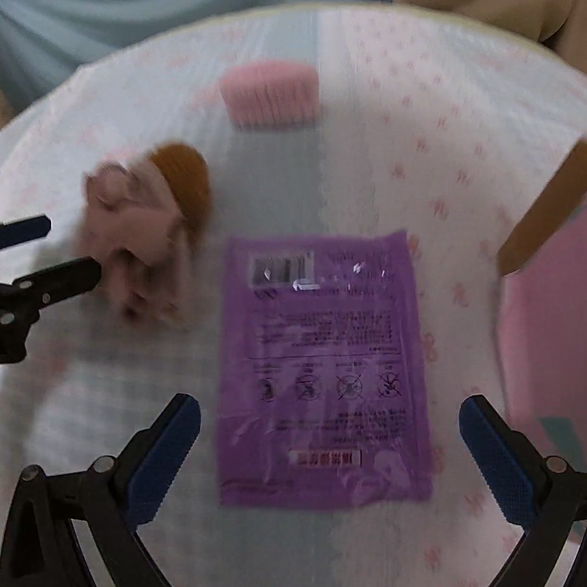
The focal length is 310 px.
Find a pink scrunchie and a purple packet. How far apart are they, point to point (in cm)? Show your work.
Pink scrunchie: pixel (270, 93), depth ≈ 18.3 cm
Purple packet: pixel (322, 364), depth ≈ 14.9 cm
Offset in the image plane ≈ 18.9 cm
Depth offset = 18.3 - 14.9 = 3.4 cm
Straight-line distance = √(offset in the image plane² + depth offset²) = √(18.9² + 3.4²) = 19.2 cm
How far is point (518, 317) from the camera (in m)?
0.15
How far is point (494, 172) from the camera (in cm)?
18.9
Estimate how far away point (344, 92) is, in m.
0.22
